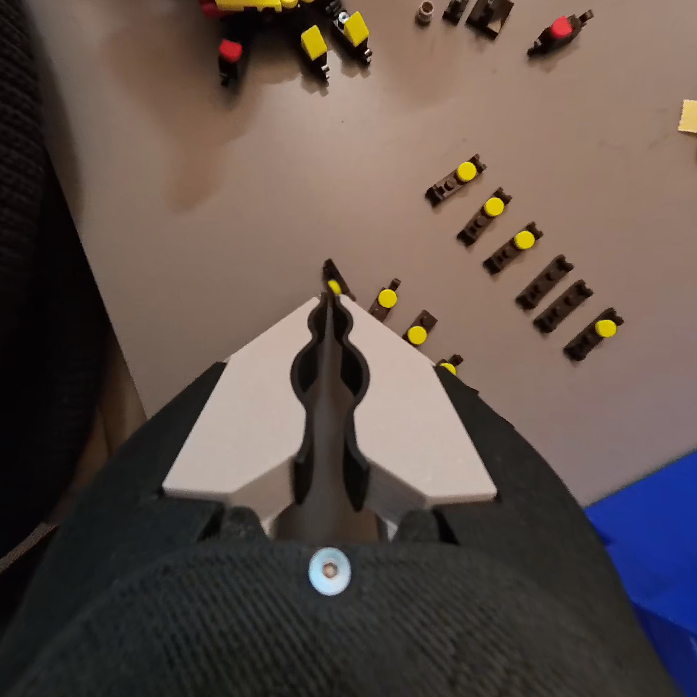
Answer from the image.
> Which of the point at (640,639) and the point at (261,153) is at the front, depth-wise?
The point at (640,639)
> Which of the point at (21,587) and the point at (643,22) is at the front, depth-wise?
The point at (643,22)
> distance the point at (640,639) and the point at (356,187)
About 0.157 meters
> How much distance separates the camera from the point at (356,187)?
About 0.155 meters
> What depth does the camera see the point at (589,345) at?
About 0.168 meters
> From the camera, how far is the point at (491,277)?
About 0.165 meters
